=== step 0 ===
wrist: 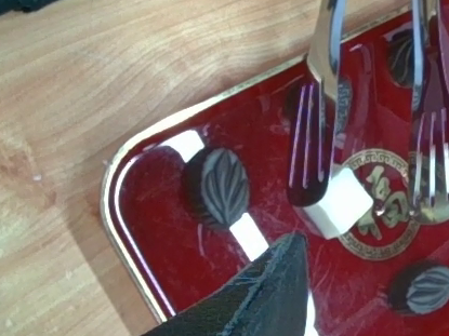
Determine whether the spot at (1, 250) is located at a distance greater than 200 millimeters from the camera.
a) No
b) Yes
b
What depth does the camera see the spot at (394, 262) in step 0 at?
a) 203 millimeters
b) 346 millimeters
b
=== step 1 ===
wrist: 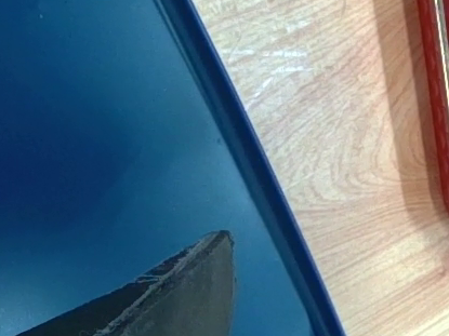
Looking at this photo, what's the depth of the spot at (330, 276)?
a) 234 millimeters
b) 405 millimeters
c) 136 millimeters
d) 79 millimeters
a
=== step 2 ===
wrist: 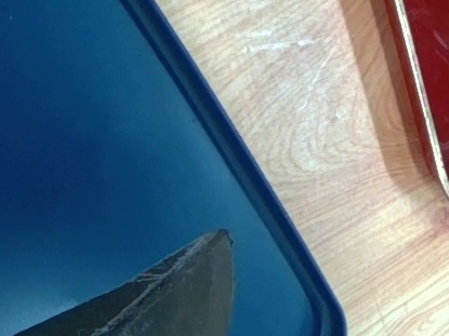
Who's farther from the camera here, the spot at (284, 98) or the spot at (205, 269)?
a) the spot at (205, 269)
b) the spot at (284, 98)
b
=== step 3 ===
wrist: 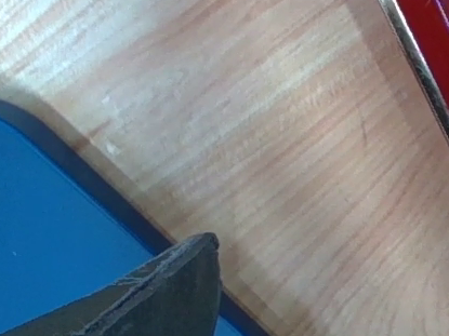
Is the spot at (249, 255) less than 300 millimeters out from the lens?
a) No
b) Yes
b
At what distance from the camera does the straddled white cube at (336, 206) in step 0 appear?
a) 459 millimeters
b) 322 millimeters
b
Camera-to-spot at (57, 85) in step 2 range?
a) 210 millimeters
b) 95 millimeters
a
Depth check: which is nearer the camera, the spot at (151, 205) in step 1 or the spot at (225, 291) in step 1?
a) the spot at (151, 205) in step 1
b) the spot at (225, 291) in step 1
b
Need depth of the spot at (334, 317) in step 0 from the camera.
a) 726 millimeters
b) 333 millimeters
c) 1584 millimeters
b
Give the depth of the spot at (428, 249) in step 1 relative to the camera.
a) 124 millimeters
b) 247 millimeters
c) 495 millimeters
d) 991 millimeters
b
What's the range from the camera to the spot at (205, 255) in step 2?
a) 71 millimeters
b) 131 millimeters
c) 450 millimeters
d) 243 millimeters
b
